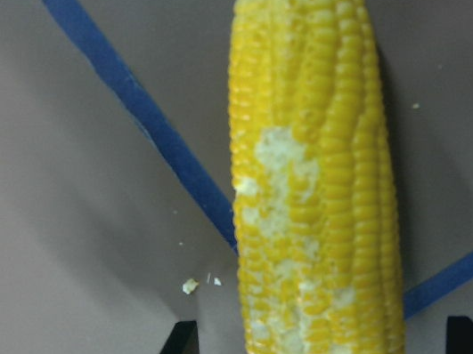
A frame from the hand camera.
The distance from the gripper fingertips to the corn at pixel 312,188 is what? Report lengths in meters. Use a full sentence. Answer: From the end effector fingertips to the corn at pixel 312,188 it is 0.078 meters.
